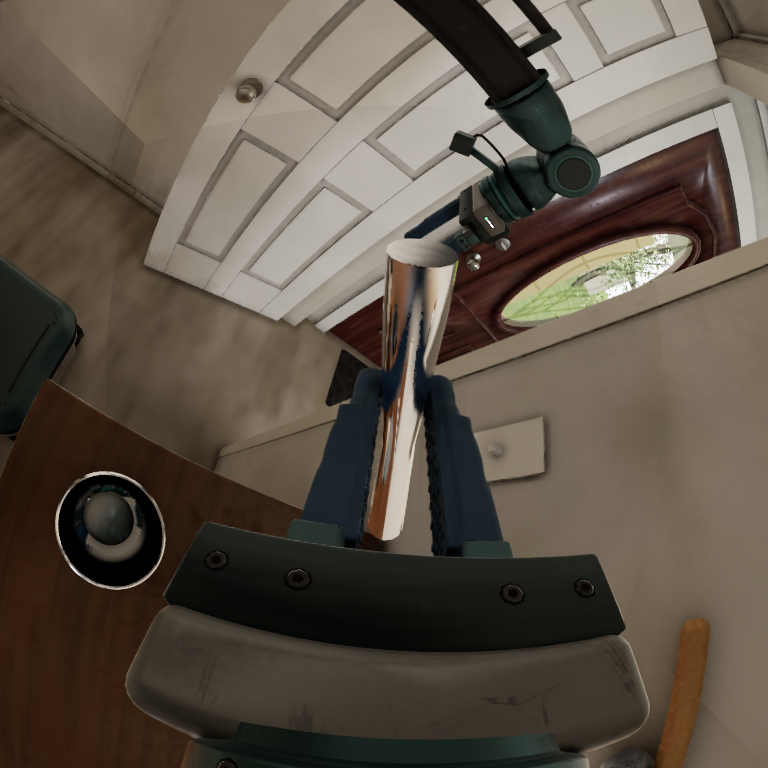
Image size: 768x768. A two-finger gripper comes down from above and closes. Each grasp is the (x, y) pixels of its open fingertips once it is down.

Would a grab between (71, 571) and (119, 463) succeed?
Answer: Yes

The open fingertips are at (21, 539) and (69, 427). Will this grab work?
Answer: No

